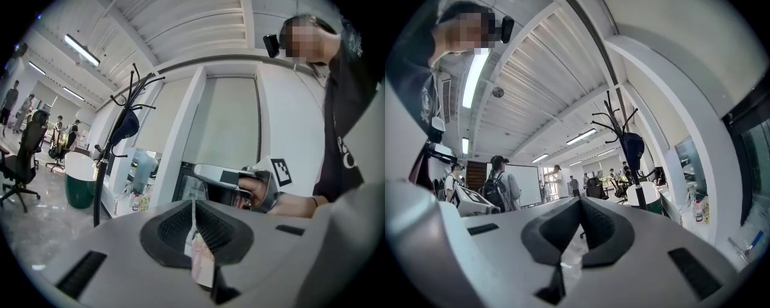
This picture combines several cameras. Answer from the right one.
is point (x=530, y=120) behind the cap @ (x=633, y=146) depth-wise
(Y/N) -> Y
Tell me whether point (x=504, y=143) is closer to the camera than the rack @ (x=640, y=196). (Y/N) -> N
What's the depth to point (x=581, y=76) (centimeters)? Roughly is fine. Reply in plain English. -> In this image, the depth of point (x=581, y=76) is roughly 149 cm.
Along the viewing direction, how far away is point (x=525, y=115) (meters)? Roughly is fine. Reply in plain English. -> From the viewpoint of this photo, point (x=525, y=115) is 2.14 m away.
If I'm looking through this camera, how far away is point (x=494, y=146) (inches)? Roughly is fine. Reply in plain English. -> Point (x=494, y=146) is at a depth of 118 in.
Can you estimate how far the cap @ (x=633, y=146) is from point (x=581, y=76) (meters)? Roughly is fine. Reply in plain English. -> The distance of point (x=581, y=76) from the cap @ (x=633, y=146) is about 1.77 m.
